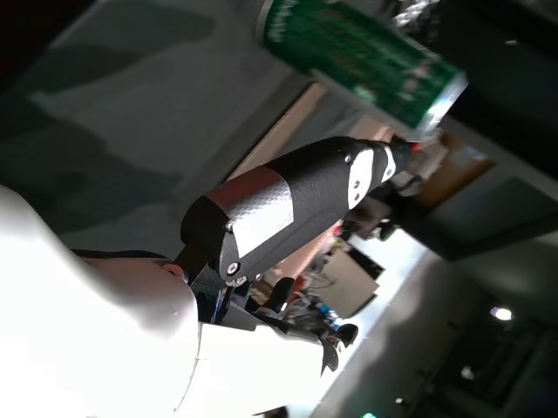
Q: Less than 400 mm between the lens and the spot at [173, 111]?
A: yes
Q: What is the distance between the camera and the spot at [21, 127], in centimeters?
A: 12.8 cm
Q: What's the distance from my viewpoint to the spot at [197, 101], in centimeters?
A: 20.9 cm
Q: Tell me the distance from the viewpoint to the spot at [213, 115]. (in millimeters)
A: 232 mm
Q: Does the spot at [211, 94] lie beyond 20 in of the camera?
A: no
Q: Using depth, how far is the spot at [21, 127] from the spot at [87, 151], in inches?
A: 1.4 in
